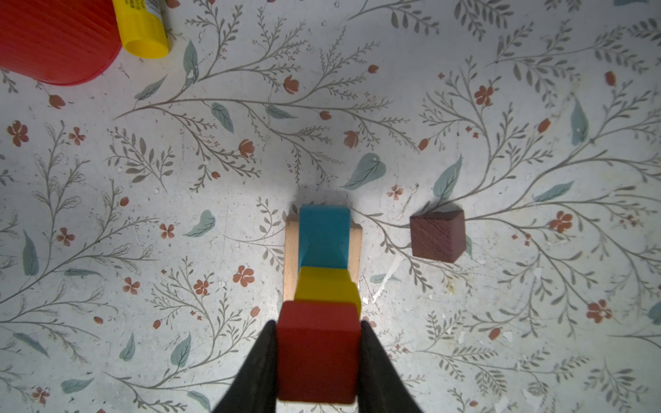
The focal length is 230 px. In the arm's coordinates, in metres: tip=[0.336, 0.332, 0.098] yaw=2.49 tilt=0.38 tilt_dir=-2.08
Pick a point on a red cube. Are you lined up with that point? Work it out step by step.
Red cube: at (317, 330)
Where the gripper would land: (316, 334)
Error right in the image: about 0.001 m
Error up in the image: about 0.010 m
Image right, in the arm's axes = (cos(yaw), sin(yaw)) = (cos(2.49), sin(2.49)) = (-0.795, 0.606)
Image up, in the arm's axes = (-sin(yaw), cos(yaw)) = (-0.606, -0.795)
Move = error right * image right + error up * image up = 0.001 * (-0.795, 0.606) + 0.010 * (-0.606, -0.795) = (-0.007, -0.007) m
New position = tip + move = (0.336, 0.332) + (-0.007, -0.007) = (0.329, 0.325) m
Distance to move = sqrt((-0.007)^2 + (-0.007)^2) = 0.010 m
Lined up (within 0.02 m)? 0.010 < 0.02, so yes
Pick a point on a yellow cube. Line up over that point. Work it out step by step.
Yellow cube: at (324, 284)
Where the gripper would land: (316, 334)
Error right in the image: about 0.003 m
Error up in the image: about 0.011 m
Image right, in the arm's axes = (cos(yaw), sin(yaw)) = (cos(2.49), sin(2.49)) = (-0.795, 0.606)
Image up, in the arm's axes = (-sin(yaw), cos(yaw)) = (-0.606, -0.795)
Move = error right * image right + error up * image up = 0.003 * (-0.795, 0.606) + 0.011 * (-0.606, -0.795) = (-0.009, -0.007) m
New position = tip + move = (0.336, 0.332) + (-0.009, -0.007) = (0.327, 0.325) m
Distance to move = sqrt((-0.009)^2 + (-0.007)^2) = 0.011 m
Lined up before moving (within 0.02 m)? 0.011 < 0.02, so yes
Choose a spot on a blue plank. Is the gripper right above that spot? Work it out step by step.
Blue plank: at (324, 225)
Where the gripper would land: (316, 334)
Error right in the image: about 0.002 m
Error up in the image: about 0.033 m
Image right, in the arm's axes = (cos(yaw), sin(yaw)) = (cos(2.49), sin(2.49)) = (-0.795, 0.606)
Image up, in the arm's axes = (-sin(yaw), cos(yaw)) = (-0.606, -0.795)
Move = error right * image right + error up * image up = 0.002 * (-0.795, 0.606) + 0.033 * (-0.606, -0.795) = (-0.022, -0.025) m
New position = tip + move = (0.336, 0.332) + (-0.022, -0.025) = (0.314, 0.307) m
Distance to move = sqrt((-0.022)^2 + (-0.025)^2) = 0.033 m
Lined up (within 0.02 m)? 0.033 >= 0.02, so no
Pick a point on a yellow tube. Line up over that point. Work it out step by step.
Yellow tube: at (148, 45)
Where the gripper would land: (316, 334)
Error right in the image: about -0.113 m
Error up in the image: about 0.139 m
Image right, in the arm's axes = (cos(yaw), sin(yaw)) = (cos(2.49), sin(2.49)) = (-0.795, 0.606)
Image up, in the arm's axes = (-sin(yaw), cos(yaw)) = (-0.606, -0.795)
Move = error right * image right + error up * image up = -0.113 * (-0.795, 0.606) + 0.139 * (-0.606, -0.795) = (0.006, -0.179) m
New position = tip + move = (0.336, 0.332) + (0.006, -0.179) = (0.342, 0.153) m
Distance to move = sqrt(0.006^2 + (-0.179)^2) = 0.179 m
Lined up before moving (within 0.02 m)? 0.179 >= 0.02, so no
